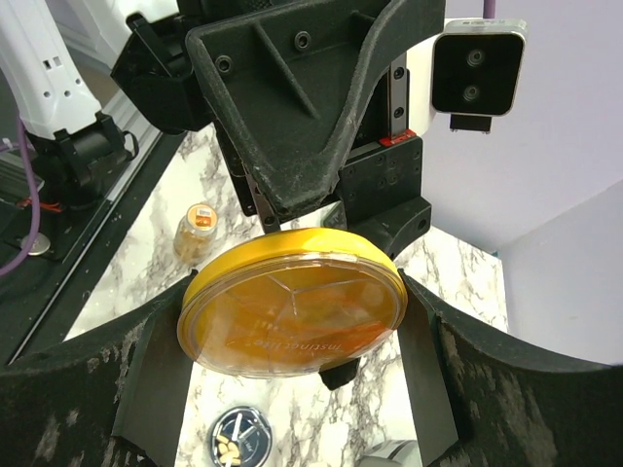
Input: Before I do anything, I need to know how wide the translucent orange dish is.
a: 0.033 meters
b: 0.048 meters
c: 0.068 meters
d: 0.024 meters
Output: c
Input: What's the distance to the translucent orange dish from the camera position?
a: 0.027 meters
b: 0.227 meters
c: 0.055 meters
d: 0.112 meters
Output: d
